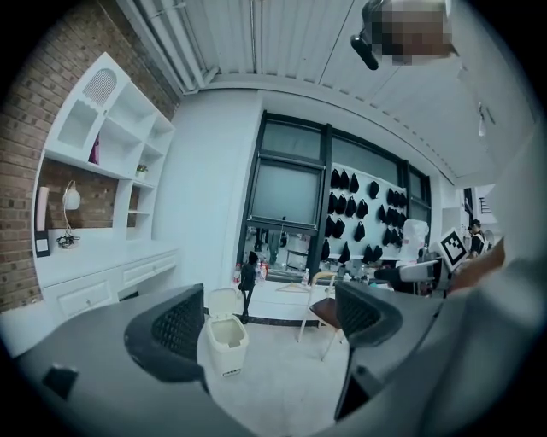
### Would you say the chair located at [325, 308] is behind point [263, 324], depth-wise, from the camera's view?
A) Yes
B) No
B) No

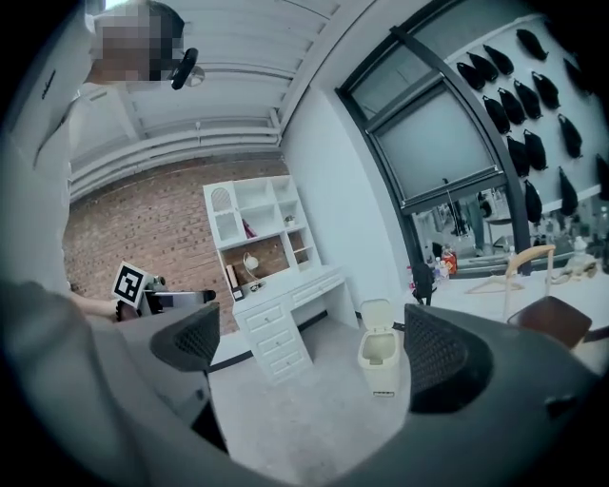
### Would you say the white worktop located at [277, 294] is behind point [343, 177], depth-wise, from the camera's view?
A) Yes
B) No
B) No

